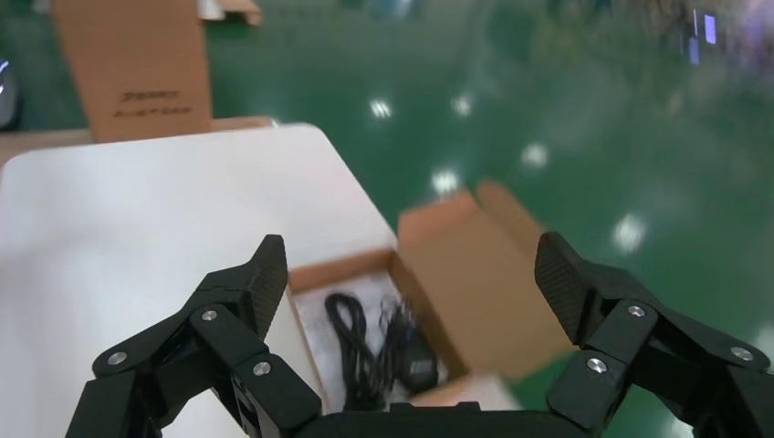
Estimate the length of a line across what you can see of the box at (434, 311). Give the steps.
True span ≈ 24.7 cm
Opposite edges: (399, 219), (460, 377)
Span in pixels = √((460 - 399)² + (377 - 219)²) = 169 px
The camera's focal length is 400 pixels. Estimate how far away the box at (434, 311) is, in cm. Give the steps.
Depth = focal length · true span / span in pixels = 400 · 24.7 / 169 = 58.5 cm
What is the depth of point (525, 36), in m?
3.17
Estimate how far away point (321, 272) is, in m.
0.59
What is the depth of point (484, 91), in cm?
253.1
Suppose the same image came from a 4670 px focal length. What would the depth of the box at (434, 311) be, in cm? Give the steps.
Depth = focal length · true span / span in pixels = 4670 · 24.7 / 169 = 682.5 cm
